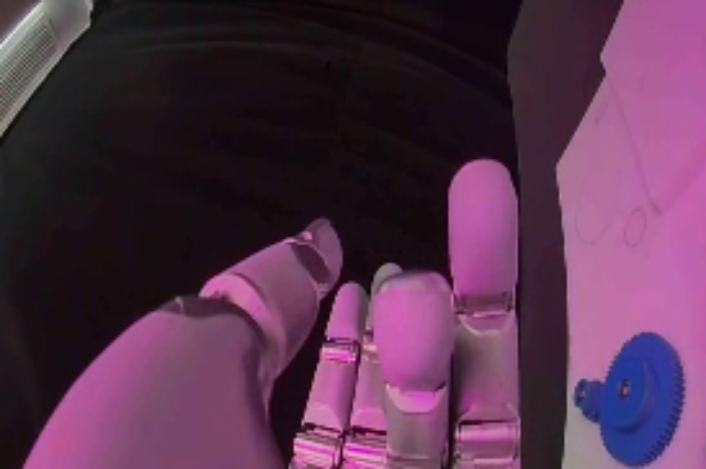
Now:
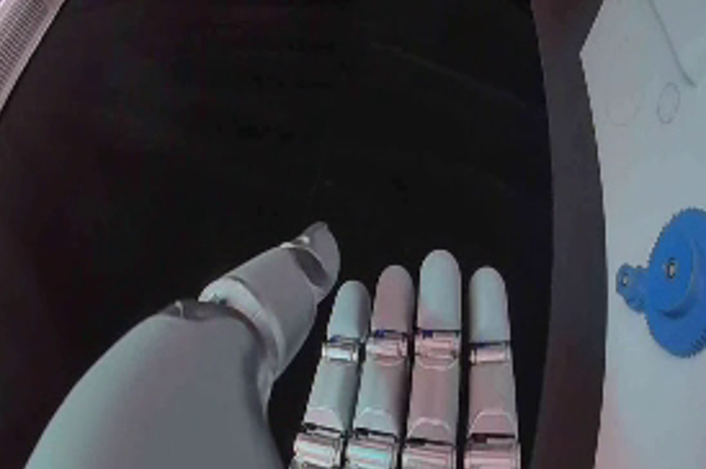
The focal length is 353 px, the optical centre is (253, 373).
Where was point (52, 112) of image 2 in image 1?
[49, 149]
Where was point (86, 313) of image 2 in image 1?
[63, 357]
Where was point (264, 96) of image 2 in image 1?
[254, 168]
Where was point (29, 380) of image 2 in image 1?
[1, 415]
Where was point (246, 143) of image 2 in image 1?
[233, 212]
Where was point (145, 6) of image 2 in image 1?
[148, 60]
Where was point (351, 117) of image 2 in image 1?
[336, 198]
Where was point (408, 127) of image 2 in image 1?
[389, 213]
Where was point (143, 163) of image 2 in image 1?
[132, 217]
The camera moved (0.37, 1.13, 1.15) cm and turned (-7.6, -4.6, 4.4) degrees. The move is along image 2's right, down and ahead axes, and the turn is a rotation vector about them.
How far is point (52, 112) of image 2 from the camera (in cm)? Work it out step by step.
In image 1: (49, 149)
Lens distortion: too large to triangulate
Estimated depth ≈ 84.3 cm
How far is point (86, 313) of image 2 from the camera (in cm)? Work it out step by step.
In image 1: (63, 357)
Lens distortion: too large to triangulate
Estimated depth ≈ 66.6 cm
